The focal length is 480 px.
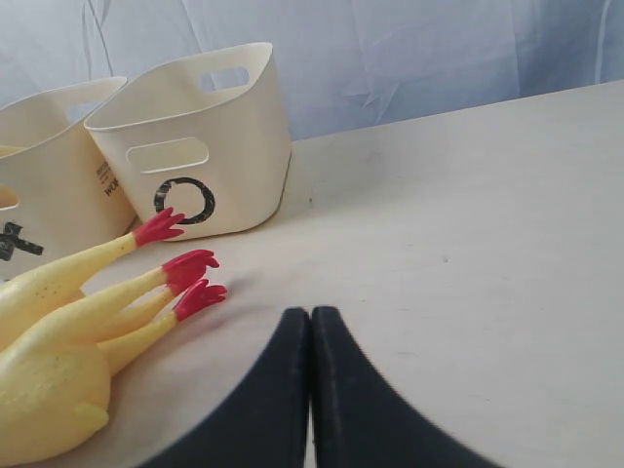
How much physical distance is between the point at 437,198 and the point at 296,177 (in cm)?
18.0

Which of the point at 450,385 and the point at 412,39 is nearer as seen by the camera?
the point at 450,385

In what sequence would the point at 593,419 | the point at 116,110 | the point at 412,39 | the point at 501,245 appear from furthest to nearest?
the point at 412,39 > the point at 116,110 > the point at 501,245 > the point at 593,419

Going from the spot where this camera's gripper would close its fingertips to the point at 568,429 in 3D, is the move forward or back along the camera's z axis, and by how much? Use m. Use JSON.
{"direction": "forward", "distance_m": 0.146}

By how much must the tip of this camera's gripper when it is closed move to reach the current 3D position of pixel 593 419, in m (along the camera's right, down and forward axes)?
(0.157, 0.082, 0.147)

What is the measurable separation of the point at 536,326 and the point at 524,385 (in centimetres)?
5.0

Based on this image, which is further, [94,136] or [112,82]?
[112,82]

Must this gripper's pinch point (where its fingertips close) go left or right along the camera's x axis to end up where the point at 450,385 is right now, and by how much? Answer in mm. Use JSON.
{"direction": "right", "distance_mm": 89}

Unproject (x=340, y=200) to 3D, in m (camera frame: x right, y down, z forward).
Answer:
(0.033, -0.015, 0.521)

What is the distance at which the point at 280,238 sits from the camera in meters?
0.485

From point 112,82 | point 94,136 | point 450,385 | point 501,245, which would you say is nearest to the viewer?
point 450,385

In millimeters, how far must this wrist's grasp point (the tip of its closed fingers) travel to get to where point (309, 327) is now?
18

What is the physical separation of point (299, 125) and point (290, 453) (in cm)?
79.2

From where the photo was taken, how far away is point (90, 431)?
301 millimetres

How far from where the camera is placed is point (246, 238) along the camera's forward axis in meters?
0.499

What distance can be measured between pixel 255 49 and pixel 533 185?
0.378 metres

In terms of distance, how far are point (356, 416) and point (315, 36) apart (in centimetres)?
73.7

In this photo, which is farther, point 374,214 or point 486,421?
point 374,214

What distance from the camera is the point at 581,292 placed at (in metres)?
0.343

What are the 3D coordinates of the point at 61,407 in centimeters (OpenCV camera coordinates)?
(-14.7, 11.4, 28.7)

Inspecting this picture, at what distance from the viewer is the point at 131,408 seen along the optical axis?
0.347 m

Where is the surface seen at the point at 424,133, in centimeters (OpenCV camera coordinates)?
(14.5, -10.2, 60.8)

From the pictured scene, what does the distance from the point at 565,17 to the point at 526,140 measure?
267 mm

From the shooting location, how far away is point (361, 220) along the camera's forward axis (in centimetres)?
47.8

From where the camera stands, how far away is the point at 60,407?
0.287m

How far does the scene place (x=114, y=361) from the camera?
348 mm

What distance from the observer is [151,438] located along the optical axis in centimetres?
32.2
